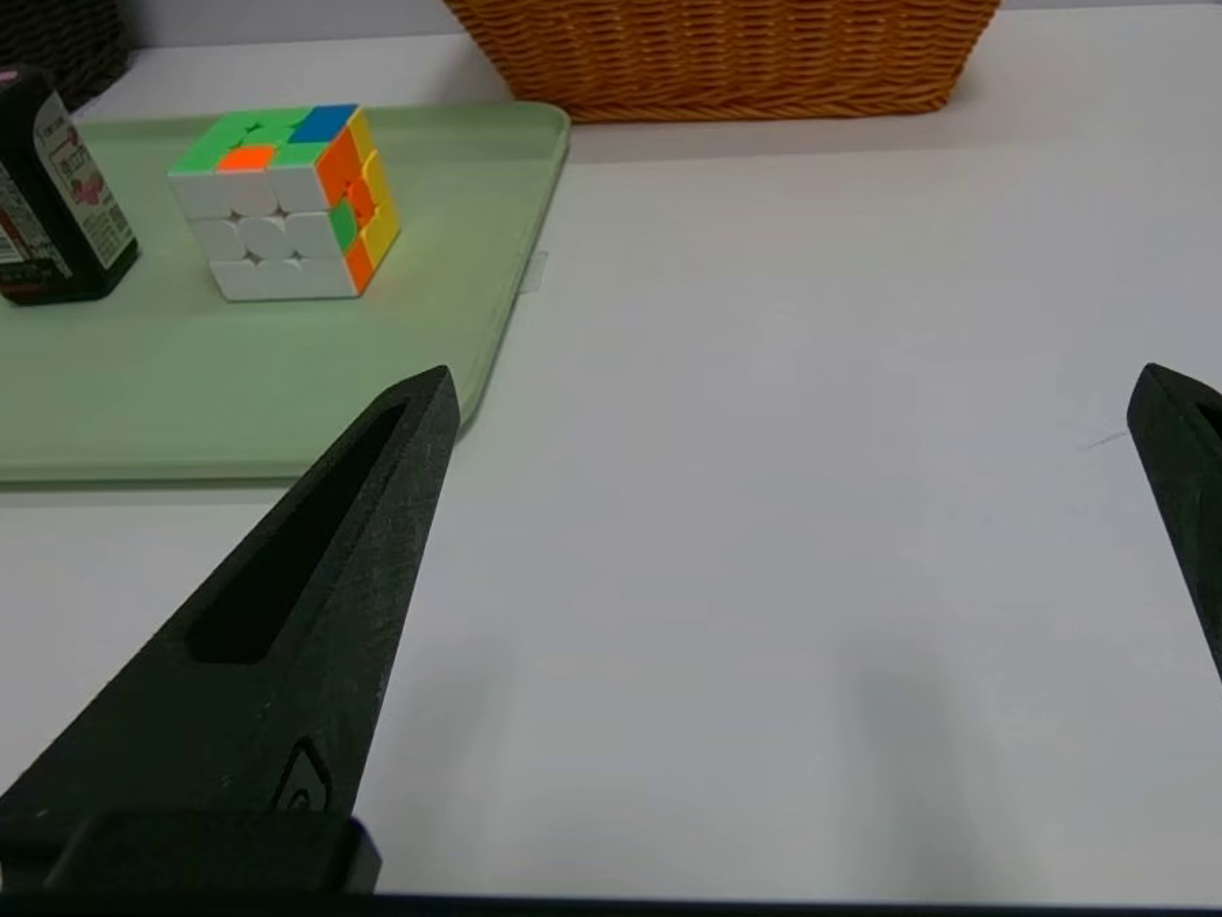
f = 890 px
Scanning this image right to left, as in Arabic, would you reach the light green tray at (158, 383) after or before the centre? after
Of the two upright gridlines in a rule-of-thirds overlay, which one, right or left, is closer to the light green tray at (158, 383)? left
